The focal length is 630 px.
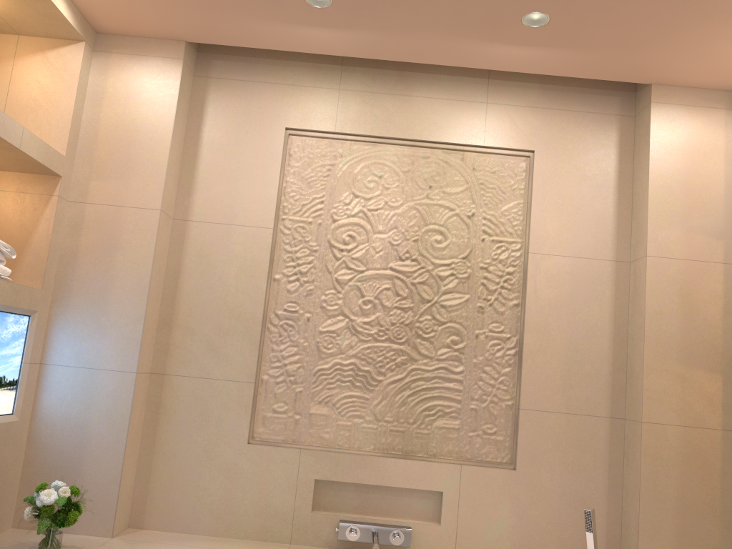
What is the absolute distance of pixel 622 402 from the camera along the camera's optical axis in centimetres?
255

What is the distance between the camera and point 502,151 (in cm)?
272

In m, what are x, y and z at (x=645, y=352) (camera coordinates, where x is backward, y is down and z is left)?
(-2.43, 0.30, -1.07)

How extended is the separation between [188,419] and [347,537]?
2.54 ft

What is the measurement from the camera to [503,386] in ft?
8.48

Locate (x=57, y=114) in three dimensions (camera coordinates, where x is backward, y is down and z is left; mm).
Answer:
(-2485, -626, 1209)

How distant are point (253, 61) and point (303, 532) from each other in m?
1.97

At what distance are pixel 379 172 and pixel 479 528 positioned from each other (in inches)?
59.0

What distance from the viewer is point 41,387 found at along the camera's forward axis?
240cm

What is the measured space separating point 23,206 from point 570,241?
2176mm

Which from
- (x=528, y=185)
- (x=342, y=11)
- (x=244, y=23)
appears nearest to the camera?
(x=342, y=11)

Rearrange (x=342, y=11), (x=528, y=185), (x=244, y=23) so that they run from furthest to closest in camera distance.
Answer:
(x=528, y=185)
(x=244, y=23)
(x=342, y=11)

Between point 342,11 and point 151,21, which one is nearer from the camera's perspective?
point 342,11

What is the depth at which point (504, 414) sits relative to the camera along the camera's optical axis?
8.41 feet

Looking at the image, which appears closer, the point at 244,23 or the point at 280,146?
the point at 244,23

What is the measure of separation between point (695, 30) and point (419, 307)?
141 cm

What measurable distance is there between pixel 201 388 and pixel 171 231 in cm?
66

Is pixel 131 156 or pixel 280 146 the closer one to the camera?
pixel 131 156

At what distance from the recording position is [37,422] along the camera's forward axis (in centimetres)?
238

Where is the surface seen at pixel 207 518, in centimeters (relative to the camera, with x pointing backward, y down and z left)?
(-247, 95, 62)

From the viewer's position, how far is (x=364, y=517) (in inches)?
97.7

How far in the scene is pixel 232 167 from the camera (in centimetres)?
269

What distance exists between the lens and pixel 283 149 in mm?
2718
